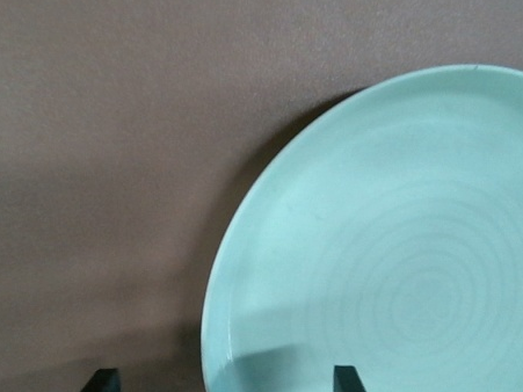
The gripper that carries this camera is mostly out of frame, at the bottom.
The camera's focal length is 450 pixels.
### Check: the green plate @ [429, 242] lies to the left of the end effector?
no

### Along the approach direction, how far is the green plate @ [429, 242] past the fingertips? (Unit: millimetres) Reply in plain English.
The forward offset of the green plate @ [429, 242] from the gripper's fingertips along the tool axis is 16 millimetres.

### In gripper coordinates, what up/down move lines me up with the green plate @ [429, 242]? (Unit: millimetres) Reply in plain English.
For the arm to point straight at the green plate @ [429, 242], its up/down shift in the gripper's frame is 50 millimetres up.

